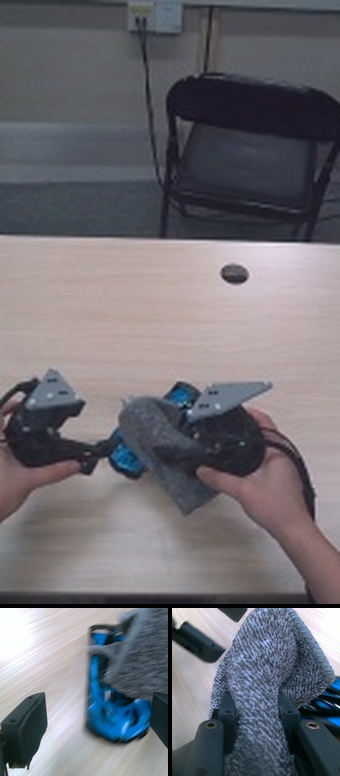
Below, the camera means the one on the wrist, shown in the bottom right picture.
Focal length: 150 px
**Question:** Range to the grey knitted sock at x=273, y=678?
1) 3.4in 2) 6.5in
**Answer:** 1

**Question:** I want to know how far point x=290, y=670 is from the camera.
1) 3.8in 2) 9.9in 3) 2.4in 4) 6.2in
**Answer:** 1

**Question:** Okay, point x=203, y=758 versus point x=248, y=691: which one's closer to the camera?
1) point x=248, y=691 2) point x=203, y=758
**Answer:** 2

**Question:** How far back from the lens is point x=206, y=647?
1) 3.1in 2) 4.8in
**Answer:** 2

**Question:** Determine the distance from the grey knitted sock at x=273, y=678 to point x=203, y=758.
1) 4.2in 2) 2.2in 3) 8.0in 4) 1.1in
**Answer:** 2

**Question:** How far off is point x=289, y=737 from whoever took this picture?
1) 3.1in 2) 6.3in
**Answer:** 1

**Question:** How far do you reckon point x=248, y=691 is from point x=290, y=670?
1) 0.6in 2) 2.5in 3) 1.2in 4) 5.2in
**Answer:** 3

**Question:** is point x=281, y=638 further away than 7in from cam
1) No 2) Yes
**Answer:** 1

